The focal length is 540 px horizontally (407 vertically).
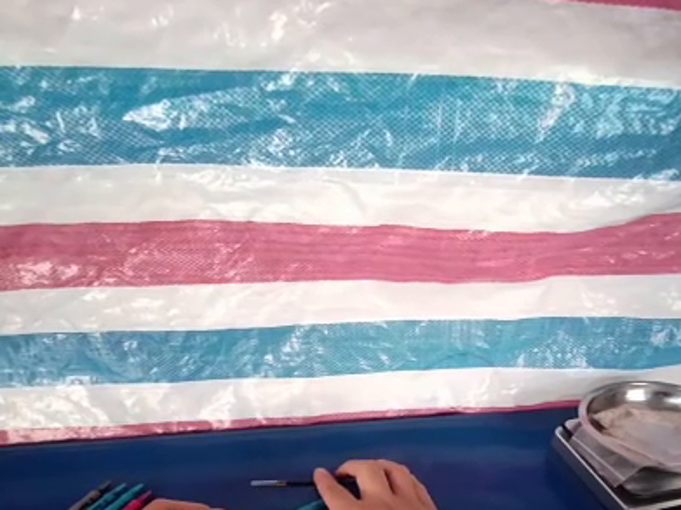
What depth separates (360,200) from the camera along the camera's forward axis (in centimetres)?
47.0

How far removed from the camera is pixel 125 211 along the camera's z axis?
0.488m

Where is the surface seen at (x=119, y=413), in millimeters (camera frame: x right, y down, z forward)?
(-232, 211, 543)

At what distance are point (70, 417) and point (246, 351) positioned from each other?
20.9 centimetres

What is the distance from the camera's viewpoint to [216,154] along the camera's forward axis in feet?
1.539

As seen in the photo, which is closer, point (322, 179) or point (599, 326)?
point (322, 179)

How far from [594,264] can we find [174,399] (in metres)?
0.446

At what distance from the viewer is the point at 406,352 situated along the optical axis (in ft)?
1.782

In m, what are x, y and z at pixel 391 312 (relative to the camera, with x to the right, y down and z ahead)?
(0.049, 0.071, 0.535)

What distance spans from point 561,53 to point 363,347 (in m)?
0.330

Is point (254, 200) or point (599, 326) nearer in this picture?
point (254, 200)

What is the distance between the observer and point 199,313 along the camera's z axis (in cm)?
52.5

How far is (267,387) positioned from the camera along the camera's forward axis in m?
0.548

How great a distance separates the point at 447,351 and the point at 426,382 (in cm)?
5.1

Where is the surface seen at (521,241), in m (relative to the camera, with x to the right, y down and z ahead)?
(0.152, -0.014, 0.478)

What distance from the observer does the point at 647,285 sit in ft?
1.691

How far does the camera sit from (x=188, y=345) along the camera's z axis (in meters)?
0.537

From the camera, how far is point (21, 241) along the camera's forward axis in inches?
19.37

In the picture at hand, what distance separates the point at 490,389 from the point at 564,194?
26.0 centimetres

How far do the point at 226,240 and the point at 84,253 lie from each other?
4.66 inches
